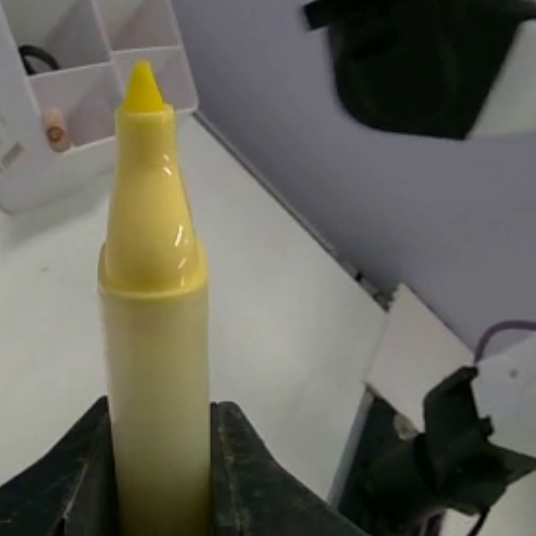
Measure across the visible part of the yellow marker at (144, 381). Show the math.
Physical span ≈ 1.4 cm
Edge pixels: (107, 382), (206, 381)
Apparent span = √((206 - 107)² + (382 - 381)²) = 99 px
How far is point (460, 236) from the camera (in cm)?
80.0
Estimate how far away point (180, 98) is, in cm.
64.1
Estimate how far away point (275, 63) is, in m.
0.77
